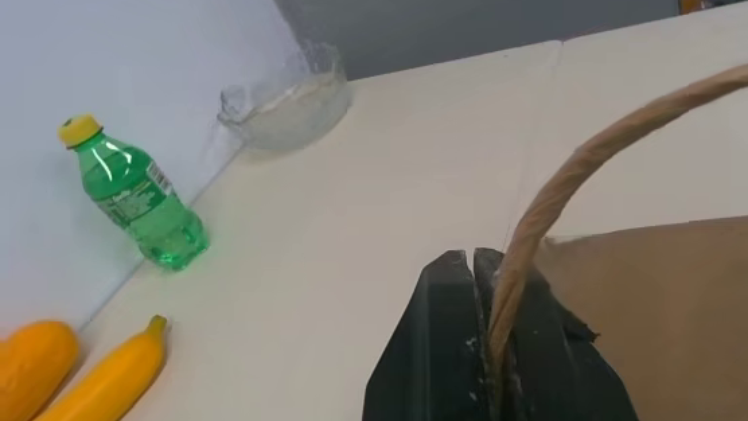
### Placing a thin print of this photo face up on a lightbox and looking down, which side would the tan loop handle appear on: left or right? Return JSON.
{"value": "right"}

### If we keep only the pixel columns to the right of the green bottle near (124, 179)'s center, is the tan loop handle's center kept? Return JSON.
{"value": "yes"}

### Comparing closeness to the camera, which of these claims is a mistake: the tan loop handle is nearer or the green bottle near (124, 179) is nearer? Return JSON.
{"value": "the green bottle is nearer"}

### If a cord tied at the lens exactly reached the green bottle near (124, 179), would it be too short for the tan loop handle? Return JSON.
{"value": "no"}

### If the items were numbered upward starting from the bottom of the picture, which of the tan loop handle or the green bottle near (124, 179) gets the smaller number? Return JSON.
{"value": "the tan loop handle"}

